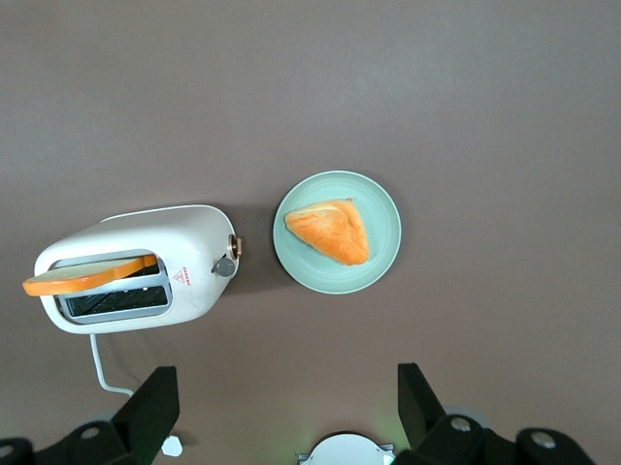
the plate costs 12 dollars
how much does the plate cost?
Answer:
12 dollars
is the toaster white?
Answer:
yes, it's white
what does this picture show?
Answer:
a top-down view of a white toaster with a slice of bread sticking out, next to a pale green plate holding a golden-brown piece of bread, with dark gripper parts at the bottom edge.
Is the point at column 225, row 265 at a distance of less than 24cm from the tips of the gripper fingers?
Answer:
no
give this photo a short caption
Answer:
toaster beside a plate of bread
